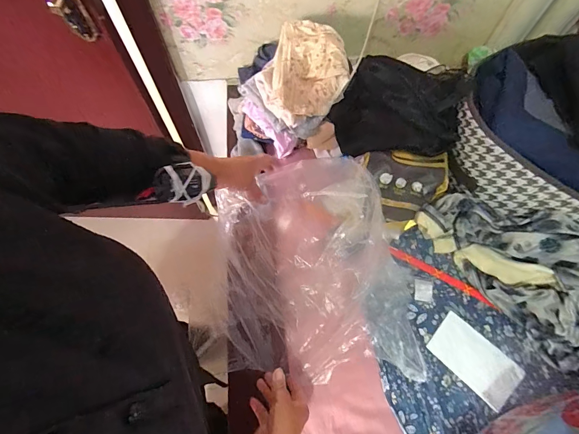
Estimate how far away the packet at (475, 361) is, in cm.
56.2
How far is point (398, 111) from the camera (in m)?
0.561
